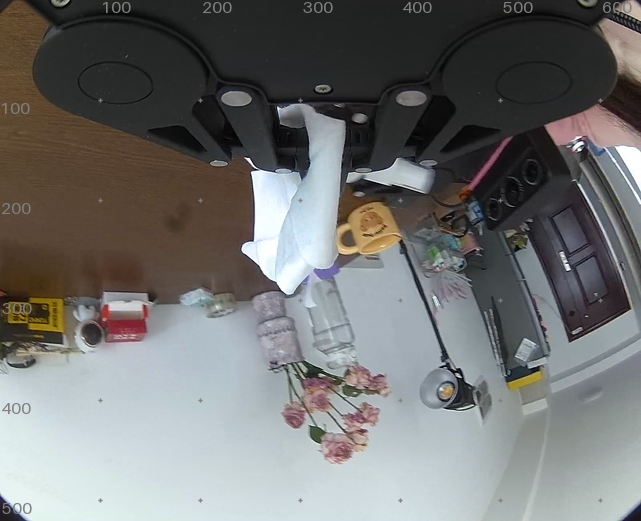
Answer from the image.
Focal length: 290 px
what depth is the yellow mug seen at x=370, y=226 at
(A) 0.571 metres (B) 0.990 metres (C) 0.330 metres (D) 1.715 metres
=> A
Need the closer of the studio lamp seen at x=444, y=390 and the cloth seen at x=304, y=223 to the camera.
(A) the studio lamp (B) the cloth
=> B
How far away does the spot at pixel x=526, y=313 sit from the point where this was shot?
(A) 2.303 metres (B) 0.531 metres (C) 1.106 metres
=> A
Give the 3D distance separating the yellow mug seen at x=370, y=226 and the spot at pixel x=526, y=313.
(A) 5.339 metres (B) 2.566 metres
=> B
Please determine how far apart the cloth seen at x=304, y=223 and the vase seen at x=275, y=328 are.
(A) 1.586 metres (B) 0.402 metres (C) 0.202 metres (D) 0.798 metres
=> D
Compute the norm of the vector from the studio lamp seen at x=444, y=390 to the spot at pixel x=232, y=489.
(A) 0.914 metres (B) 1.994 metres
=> A
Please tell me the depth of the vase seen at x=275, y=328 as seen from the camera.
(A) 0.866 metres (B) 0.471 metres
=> A
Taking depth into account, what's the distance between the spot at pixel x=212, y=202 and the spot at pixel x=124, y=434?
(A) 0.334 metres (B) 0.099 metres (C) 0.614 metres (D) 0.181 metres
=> C
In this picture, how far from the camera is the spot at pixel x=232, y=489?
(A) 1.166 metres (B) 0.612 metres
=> B
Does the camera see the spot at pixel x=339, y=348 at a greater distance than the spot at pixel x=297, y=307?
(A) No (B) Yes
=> A
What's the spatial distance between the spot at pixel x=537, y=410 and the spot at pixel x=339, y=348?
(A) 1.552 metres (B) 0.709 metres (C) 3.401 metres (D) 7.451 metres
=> C
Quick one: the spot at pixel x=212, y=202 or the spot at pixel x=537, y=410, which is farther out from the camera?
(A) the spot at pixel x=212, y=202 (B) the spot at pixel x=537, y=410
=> B
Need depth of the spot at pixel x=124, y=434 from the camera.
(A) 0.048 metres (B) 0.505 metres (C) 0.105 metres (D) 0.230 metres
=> B
